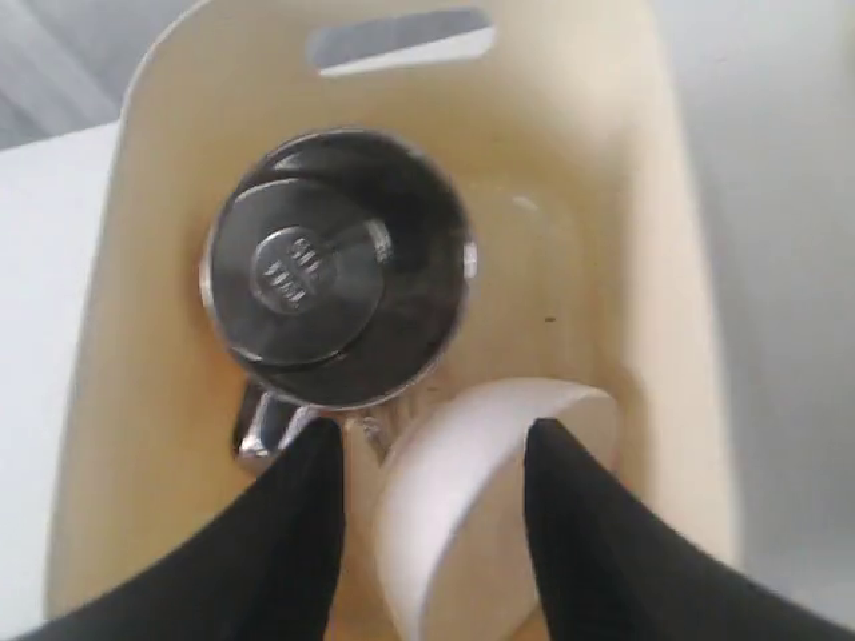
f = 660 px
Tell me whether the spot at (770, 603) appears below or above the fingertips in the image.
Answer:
below
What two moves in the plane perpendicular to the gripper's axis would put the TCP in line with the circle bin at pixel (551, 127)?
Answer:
56 millimetres to the right and 36 millimetres up
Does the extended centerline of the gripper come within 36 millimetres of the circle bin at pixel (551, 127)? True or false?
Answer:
false
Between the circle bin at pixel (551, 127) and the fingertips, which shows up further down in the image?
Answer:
the fingertips
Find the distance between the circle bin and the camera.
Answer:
305 millimetres
